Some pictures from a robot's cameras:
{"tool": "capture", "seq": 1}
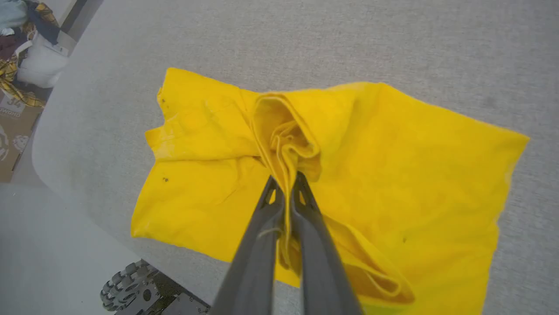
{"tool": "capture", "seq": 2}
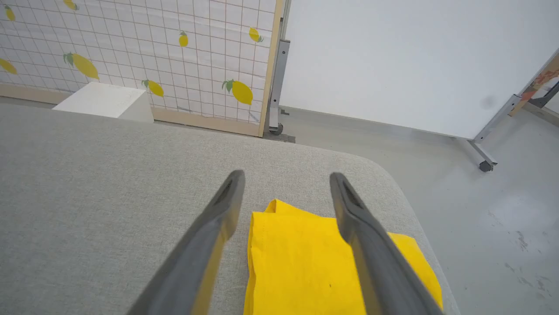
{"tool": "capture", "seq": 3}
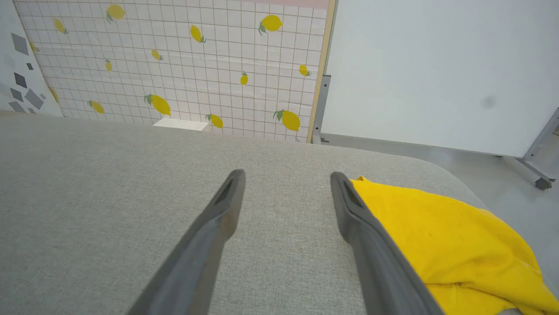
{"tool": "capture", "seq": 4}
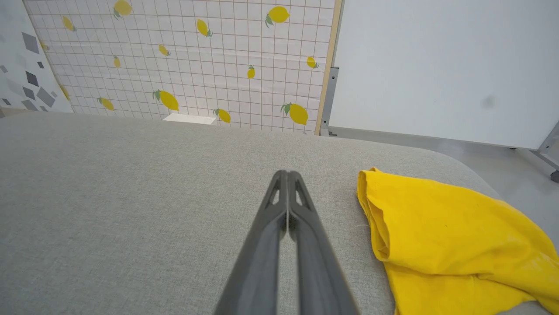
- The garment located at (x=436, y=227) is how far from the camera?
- 22.7 centimeters.
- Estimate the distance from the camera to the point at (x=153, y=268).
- 20.0 centimeters.
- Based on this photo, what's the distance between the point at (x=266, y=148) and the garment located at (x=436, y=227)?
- 26.2 centimeters.
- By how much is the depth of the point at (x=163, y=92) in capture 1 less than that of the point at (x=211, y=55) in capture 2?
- 49.9 centimeters.
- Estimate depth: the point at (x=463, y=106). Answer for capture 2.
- 100.6 centimeters.
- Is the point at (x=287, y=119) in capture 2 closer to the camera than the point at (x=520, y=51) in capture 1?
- No.
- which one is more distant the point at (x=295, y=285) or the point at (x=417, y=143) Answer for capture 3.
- The point at (x=417, y=143).
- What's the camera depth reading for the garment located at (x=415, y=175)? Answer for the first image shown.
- 15.4 centimeters.
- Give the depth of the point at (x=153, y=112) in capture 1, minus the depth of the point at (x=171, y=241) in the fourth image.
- 6.4 centimeters.
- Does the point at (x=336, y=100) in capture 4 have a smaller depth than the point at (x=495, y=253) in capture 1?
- No.
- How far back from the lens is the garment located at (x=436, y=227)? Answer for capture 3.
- 24.6 centimeters.
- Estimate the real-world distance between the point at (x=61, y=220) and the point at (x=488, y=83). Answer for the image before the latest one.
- 139.6 centimeters.
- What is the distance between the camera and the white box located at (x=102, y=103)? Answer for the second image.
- 73.1 centimeters.
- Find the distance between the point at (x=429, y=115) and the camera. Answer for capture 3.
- 101.7 centimeters.
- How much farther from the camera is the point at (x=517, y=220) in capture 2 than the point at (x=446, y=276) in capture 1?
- 69.3 centimeters.
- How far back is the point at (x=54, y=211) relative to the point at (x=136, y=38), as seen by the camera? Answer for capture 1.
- 68.5 centimeters.
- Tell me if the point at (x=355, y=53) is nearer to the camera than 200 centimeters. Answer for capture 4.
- Yes.
